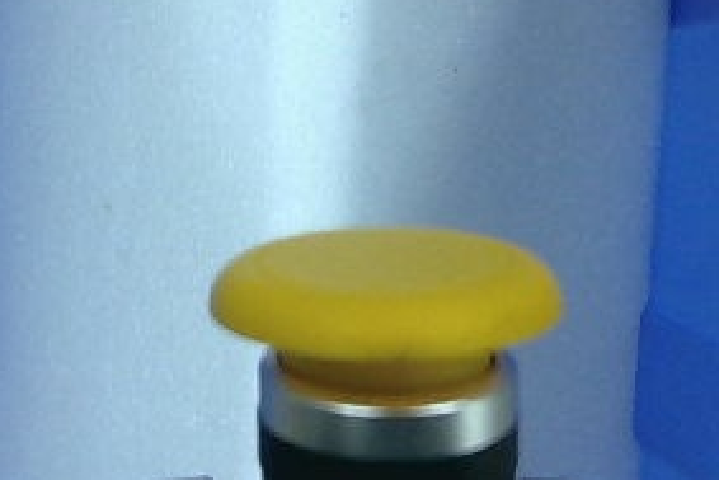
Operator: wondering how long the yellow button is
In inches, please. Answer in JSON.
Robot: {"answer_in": 1.7}
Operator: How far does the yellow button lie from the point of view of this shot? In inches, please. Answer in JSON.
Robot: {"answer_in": 5.5}
